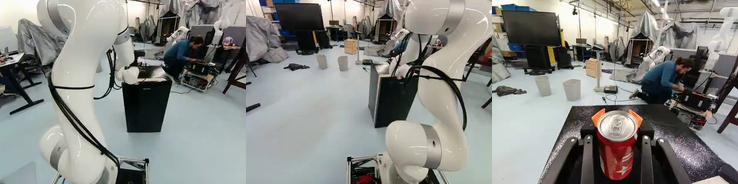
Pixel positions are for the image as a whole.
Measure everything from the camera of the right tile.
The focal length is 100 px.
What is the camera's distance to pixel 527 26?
9.367ft

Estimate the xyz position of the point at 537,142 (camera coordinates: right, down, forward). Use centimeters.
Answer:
(-92.8, 60.3, 112.9)

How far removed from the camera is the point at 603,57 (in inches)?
292.50

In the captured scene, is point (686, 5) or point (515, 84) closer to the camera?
point (515, 84)

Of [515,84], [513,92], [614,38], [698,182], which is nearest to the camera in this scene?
[698,182]

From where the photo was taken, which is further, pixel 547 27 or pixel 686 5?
pixel 686 5

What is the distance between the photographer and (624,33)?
787.4cm

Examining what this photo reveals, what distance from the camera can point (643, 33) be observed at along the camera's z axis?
173.23 inches

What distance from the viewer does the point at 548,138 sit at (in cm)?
118.9

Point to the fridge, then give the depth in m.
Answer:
(672,131), 0.340 m

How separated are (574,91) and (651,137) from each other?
6.687 feet

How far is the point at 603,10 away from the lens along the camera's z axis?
654.4 centimetres

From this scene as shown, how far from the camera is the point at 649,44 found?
447.4 cm

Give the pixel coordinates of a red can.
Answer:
(617, 152)

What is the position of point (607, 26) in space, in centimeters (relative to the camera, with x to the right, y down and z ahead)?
(-54.2, -479.0, 732.8)

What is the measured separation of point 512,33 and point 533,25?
671 mm

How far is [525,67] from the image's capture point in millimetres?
3489

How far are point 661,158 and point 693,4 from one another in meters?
8.273

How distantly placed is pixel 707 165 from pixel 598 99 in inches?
81.51
